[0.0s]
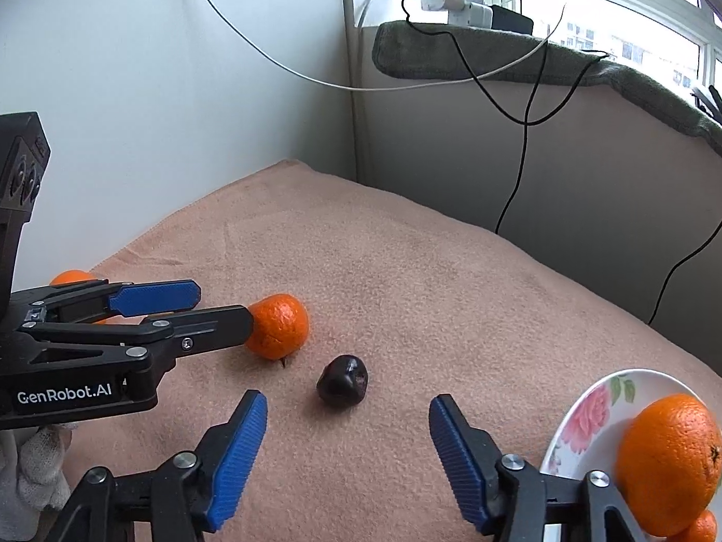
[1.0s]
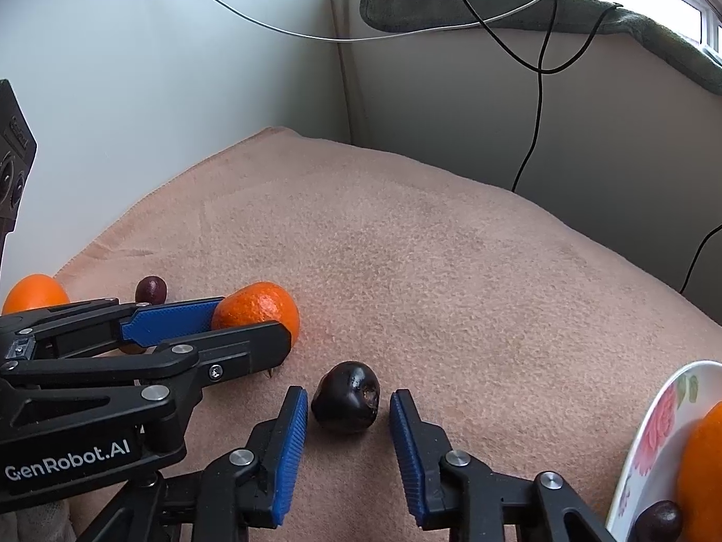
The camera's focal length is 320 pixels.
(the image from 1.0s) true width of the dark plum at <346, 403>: 0.9 inches.
